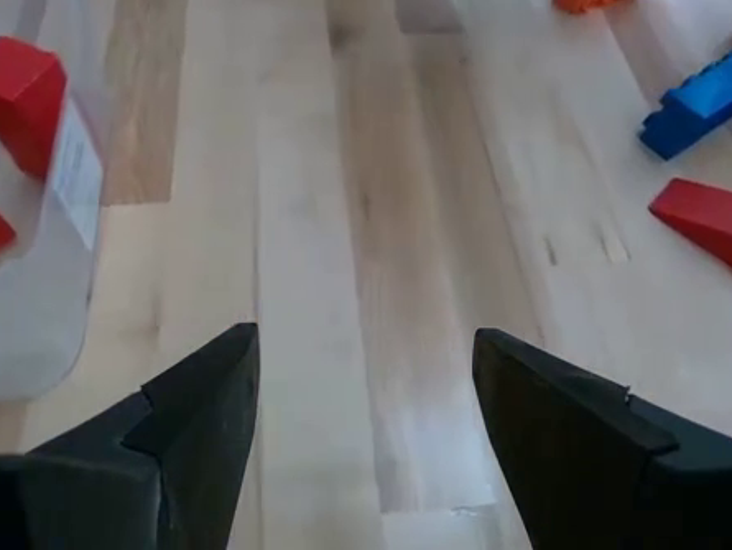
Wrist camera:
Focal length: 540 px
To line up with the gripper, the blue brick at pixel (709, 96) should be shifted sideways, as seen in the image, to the left.
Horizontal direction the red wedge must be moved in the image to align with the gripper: left.
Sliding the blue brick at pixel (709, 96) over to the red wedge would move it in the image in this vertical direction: down.
